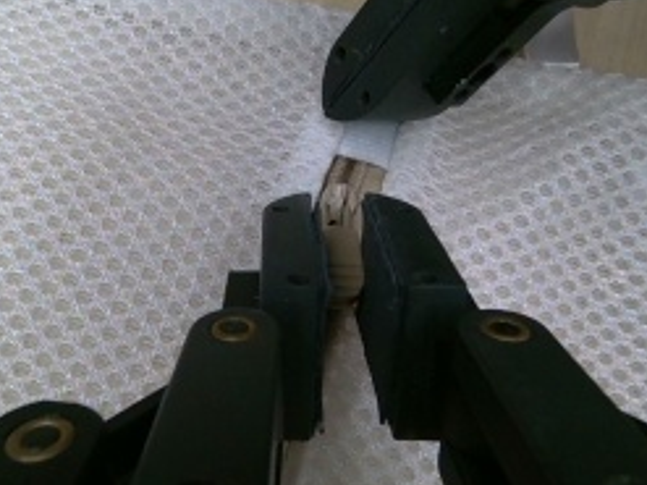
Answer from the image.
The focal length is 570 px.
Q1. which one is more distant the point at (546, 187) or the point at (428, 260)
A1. The point at (546, 187)

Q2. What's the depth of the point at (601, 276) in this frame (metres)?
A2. 0.126 m

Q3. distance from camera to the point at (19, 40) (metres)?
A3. 0.126 m

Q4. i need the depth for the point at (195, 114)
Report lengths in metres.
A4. 0.127 m

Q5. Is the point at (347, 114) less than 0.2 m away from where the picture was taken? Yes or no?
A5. Yes

